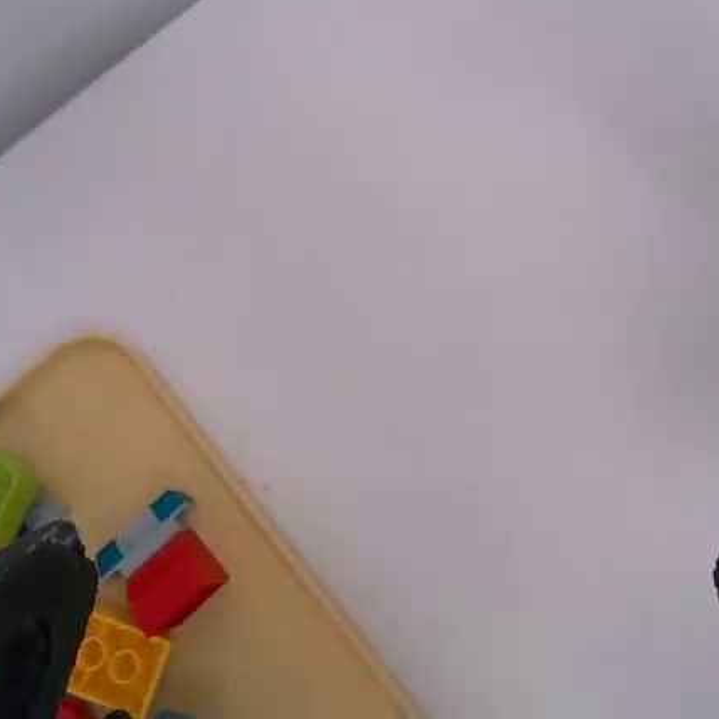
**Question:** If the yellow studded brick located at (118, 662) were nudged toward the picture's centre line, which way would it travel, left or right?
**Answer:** right

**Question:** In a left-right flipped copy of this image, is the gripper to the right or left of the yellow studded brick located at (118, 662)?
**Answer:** left

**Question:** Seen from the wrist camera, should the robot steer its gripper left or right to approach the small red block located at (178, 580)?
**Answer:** left

